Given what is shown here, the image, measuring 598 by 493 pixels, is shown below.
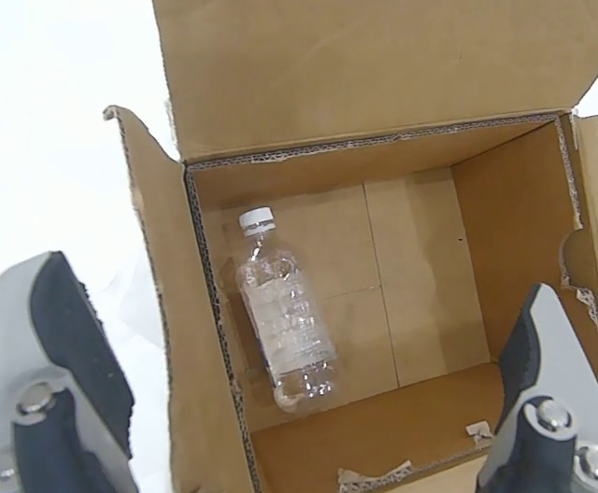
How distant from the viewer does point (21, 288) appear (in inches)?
3.55

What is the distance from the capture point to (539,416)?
0.260 ft

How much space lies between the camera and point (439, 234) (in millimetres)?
488

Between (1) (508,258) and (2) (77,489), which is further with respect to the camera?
(1) (508,258)

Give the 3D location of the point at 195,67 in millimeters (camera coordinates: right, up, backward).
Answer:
(-52, 90, -227)

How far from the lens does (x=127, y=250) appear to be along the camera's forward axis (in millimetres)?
416

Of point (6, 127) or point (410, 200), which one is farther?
point (410, 200)

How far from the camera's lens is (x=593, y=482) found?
0.240ft

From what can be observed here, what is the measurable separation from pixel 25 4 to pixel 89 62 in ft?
0.248

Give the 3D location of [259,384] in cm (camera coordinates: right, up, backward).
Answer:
(-3.7, -12.9, -41.5)

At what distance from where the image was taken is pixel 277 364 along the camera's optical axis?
0.391m

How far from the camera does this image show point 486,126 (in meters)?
0.335

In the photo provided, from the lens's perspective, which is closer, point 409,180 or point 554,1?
point 554,1

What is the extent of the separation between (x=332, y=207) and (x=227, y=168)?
0.602ft

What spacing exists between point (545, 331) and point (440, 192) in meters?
0.411

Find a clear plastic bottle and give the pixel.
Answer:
(286, 319)

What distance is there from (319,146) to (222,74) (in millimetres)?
90

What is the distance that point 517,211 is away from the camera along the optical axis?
415mm
